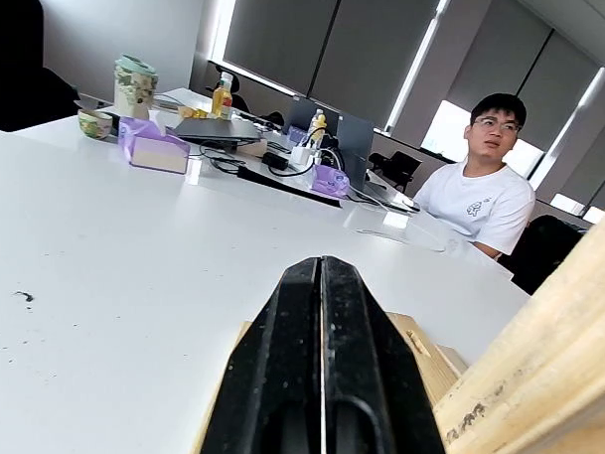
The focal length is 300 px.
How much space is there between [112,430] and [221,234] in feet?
0.945

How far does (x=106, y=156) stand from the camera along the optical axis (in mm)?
558

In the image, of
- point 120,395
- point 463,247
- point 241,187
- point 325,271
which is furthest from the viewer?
point 463,247

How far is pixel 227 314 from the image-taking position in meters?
0.298

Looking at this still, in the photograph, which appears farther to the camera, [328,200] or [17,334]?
[328,200]

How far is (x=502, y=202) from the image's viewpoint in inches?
44.49

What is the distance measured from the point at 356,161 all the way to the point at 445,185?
20.55 inches

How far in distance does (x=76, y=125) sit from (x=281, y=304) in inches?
30.14

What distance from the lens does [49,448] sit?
0.517 ft

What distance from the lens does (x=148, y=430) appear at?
18.2 centimetres

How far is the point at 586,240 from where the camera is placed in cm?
11.6

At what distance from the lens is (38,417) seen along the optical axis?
0.169m

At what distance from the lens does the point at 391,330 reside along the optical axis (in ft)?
0.213

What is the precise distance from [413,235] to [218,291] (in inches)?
24.92

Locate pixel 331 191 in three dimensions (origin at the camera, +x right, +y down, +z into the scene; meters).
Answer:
(0.086, -0.105, 0.898)

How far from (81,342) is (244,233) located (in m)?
0.272

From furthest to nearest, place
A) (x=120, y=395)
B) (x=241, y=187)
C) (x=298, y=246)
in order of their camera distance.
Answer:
(x=241, y=187) → (x=298, y=246) → (x=120, y=395)

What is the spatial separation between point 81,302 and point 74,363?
0.063m

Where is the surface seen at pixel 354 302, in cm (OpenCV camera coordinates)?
(1.2, 1.8, 6.9)

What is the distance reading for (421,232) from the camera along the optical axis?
34.84 inches

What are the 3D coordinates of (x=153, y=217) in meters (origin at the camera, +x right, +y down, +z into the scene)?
(-0.203, -0.013, 0.422)

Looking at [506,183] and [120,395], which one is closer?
[120,395]

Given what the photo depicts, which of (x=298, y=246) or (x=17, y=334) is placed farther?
(x=298, y=246)
